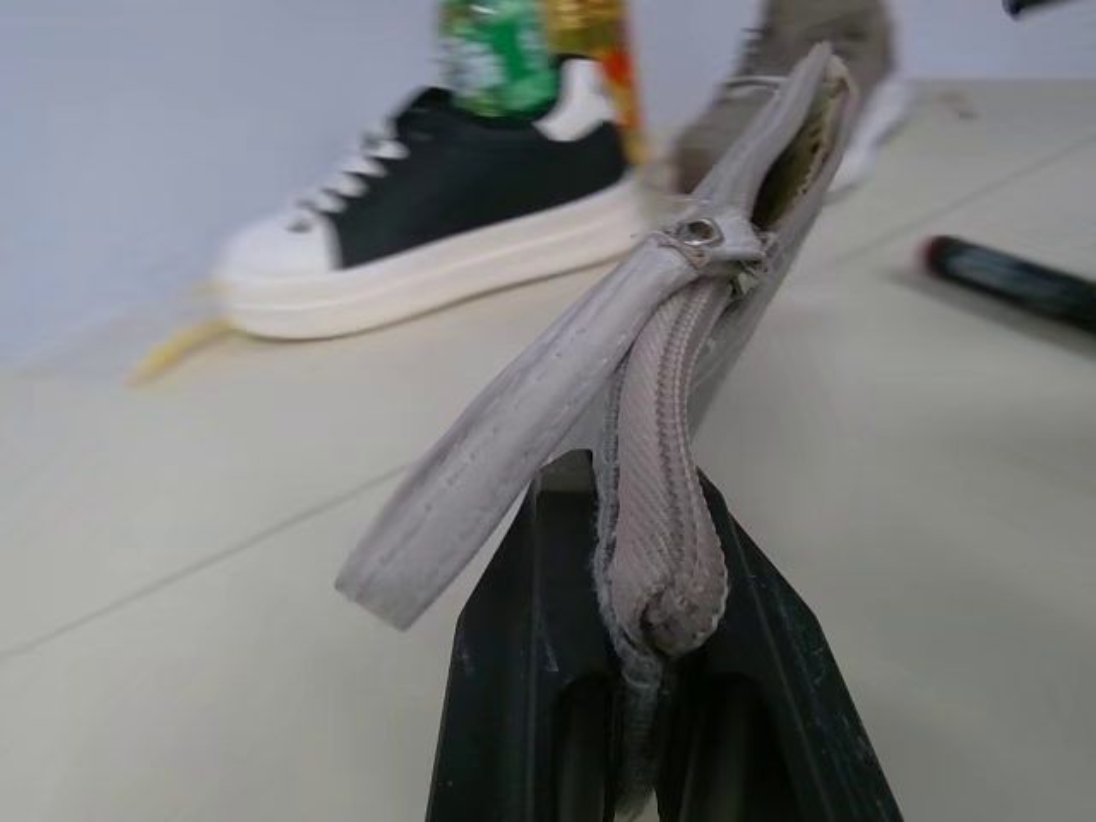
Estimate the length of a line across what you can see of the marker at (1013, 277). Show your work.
Real size ≈ 1.8 cm
Opposite edges: (1005, 302), (1020, 258)
Size in the image = sqrt((1020 - 1005)^2 + (302 - 258)^2) = 46 px
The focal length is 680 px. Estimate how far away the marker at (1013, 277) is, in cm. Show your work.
Depth = focal length * real size / size in the image = 680 * 1.8 / 46 = 26.6 cm
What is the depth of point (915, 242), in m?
0.333
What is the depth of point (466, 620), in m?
0.066
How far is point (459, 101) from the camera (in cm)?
36.4
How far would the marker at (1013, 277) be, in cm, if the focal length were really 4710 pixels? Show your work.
Depth = focal length * real size / size in the image = 4710 * 1.8 / 46 = 184.3 cm
